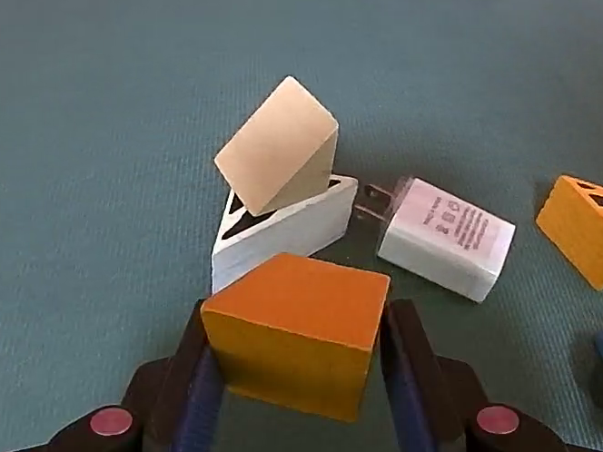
If the picture were flipped upside down, would the white wedge be above the beige block at (277, 158)?
yes
Suppose you list the objects from nearest to farthest relative to the camera. Is the white wedge listed earlier than the orange block at (300, 337)?
no
In a NumPy image array indexed as img[row, col] with row 0 at the top, is the row index of the beige block at (277, 158) smaller than that of the orange block at (300, 337)?
yes
